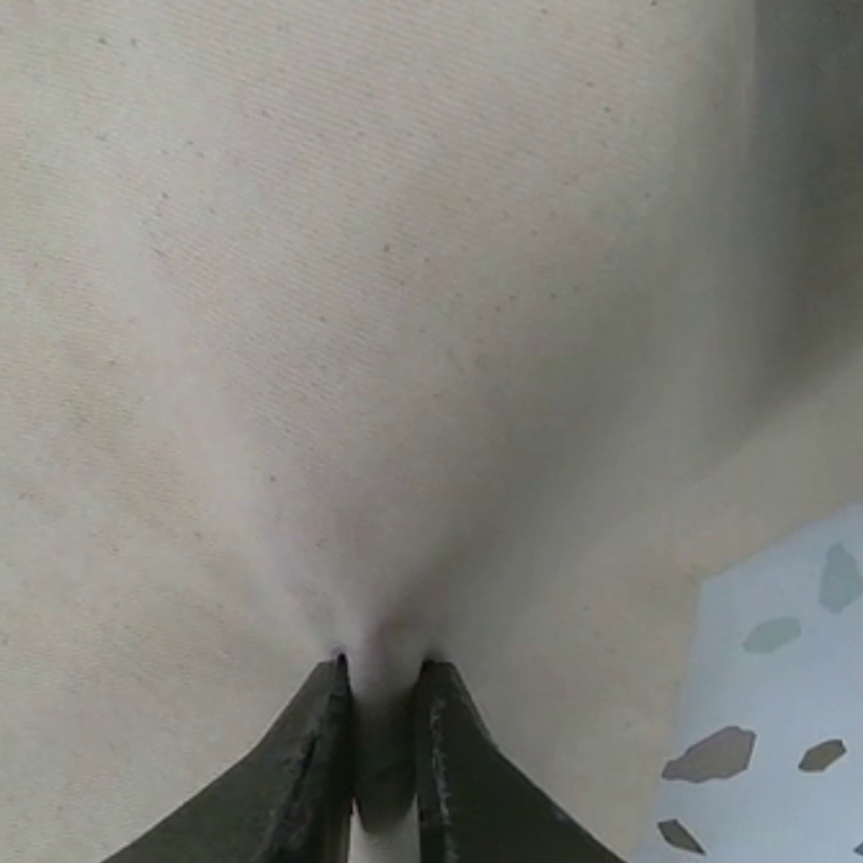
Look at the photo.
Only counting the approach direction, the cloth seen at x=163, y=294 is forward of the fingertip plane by 2.7 inches.
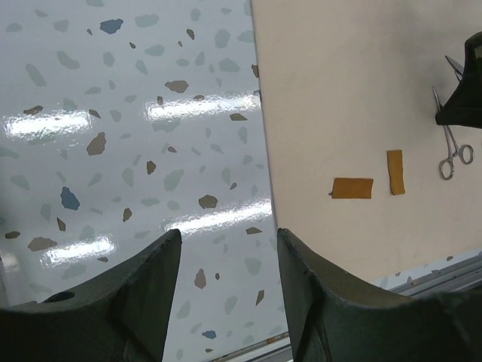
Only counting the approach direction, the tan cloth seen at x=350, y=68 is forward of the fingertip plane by 9.3 inches.
